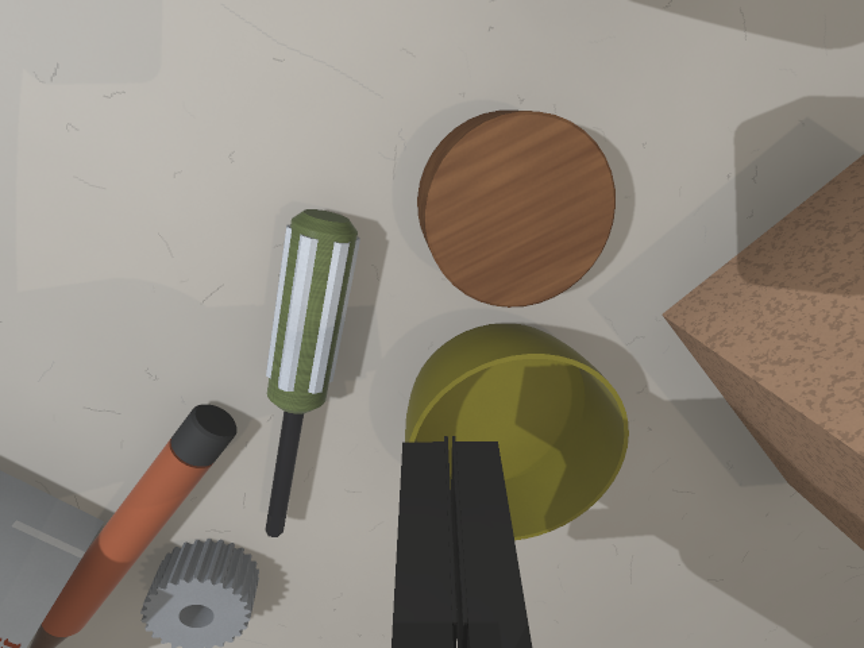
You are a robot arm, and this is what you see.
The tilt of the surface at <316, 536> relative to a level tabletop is 0°.
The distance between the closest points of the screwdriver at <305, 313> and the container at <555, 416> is 2.7 cm.
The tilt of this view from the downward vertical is 24°.
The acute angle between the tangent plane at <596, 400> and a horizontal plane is 82°.
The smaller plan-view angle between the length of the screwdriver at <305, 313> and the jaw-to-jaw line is 76°.
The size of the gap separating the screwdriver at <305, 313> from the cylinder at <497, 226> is 1.9 cm.
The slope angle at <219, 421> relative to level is 90°.
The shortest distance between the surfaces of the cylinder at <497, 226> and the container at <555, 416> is 1.2 cm.
